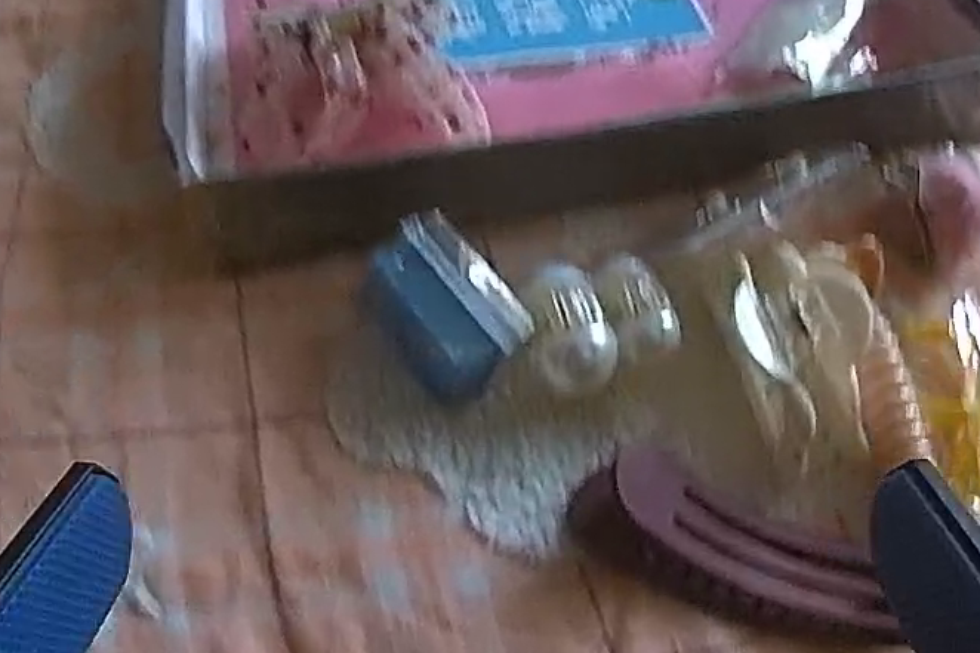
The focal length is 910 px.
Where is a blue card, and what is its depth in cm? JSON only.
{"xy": [542, 9], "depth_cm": 35.6}
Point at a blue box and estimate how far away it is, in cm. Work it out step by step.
Position in the image: (446, 320)
Opposite edges: (381, 249), (499, 367)
Apparent size = sqrt((499 - 381)**2 + (367 - 249)**2) = 167 px
Actual size ~ 4.4 cm
Distance from the camera = focal length * actual size / apparent size = 910 * 4.4 / 167 = 24.0 cm
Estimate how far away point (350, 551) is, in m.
0.218
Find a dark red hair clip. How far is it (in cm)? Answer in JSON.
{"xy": [735, 557], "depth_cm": 21.7}
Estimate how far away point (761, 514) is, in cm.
22.7
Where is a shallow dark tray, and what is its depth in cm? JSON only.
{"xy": [586, 160], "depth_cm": 27.2}
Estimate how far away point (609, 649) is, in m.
0.207
